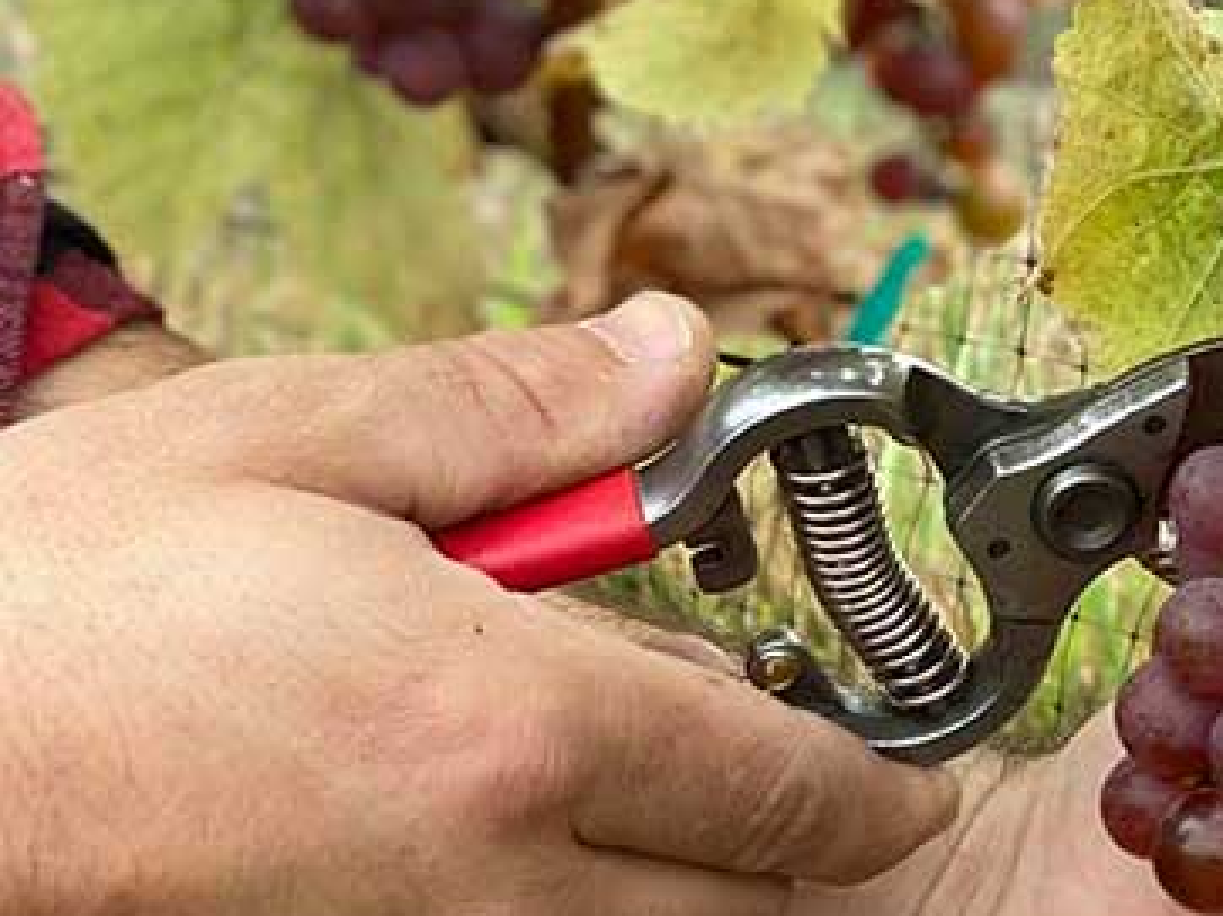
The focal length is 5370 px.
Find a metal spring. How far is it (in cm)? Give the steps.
Location: (866, 572)
Opposite edges: (799, 437), (934, 704)
Size in the image = √((934 − 799)² + (704 − 437)²) = 299 px
Physical size ≈ 3.7 cm
Depth = focal length × physical size / size in the image = 5370 × 3.7 / 299 = 66.5 cm
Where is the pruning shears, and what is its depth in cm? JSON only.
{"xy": [994, 491], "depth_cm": 66.3}
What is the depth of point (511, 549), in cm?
66.7
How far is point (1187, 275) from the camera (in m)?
0.659
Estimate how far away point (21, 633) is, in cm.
64.2
